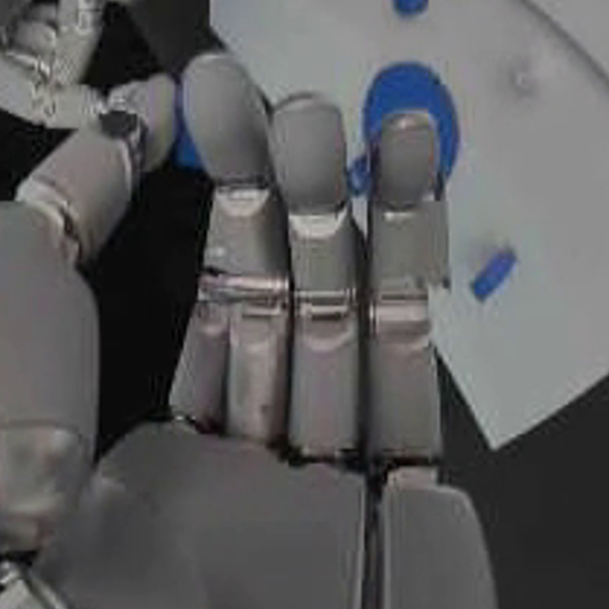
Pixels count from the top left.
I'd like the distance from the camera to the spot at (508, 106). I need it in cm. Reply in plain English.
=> Roughly 17.4 cm.
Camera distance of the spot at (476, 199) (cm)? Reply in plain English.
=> I'd say 20.9 cm.
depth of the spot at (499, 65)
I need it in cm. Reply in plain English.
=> I'd estimate 16.9 cm.
